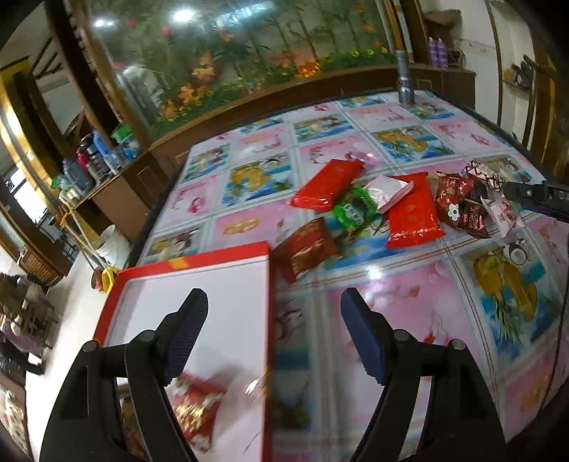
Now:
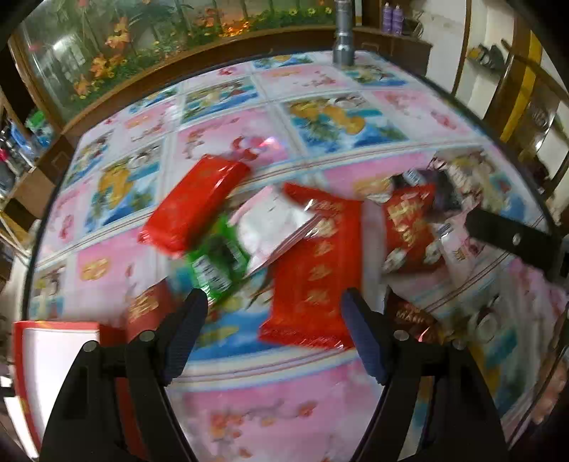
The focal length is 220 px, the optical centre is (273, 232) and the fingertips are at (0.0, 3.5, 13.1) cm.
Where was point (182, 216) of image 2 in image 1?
[328, 189]
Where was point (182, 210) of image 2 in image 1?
[327, 186]
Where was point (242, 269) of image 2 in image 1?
[372, 212]
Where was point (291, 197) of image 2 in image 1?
[395, 178]
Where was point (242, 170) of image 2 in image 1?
[359, 168]
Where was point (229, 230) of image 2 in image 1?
[363, 191]
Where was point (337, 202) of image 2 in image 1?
[419, 181]
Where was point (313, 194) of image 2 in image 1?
[405, 177]
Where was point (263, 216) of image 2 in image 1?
[383, 184]
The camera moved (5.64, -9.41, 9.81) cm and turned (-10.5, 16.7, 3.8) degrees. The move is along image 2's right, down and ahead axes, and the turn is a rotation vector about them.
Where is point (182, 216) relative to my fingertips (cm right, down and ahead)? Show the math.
Same point in image 1: (328, 189)
Lens distortion: too large to triangulate
Estimated depth ≈ 16.0 cm
Right of the camera ≈ -7.1 cm
Down from the camera ≈ -1.3 cm
From the fingertips = (right, down, depth) - fingertips = (-7.1, -1.3, 16.0) - (0.0, 3.5, 13.1) = (-7.1, -4.8, 2.9) cm
Between the fingers? no
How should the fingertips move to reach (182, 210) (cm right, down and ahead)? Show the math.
Same point in image 1: (327, 186)
Lens distortion: too large to triangulate
Estimated depth ≈ 16.4 cm
Right of the camera ≈ -7.2 cm
Down from the camera ≈ -1.8 cm
From the fingertips = (right, down, depth) - fingertips = (-7.2, -1.8, 16.4) - (0.0, 3.5, 13.1) = (-7.2, -5.3, 3.3) cm
Between the fingers? no
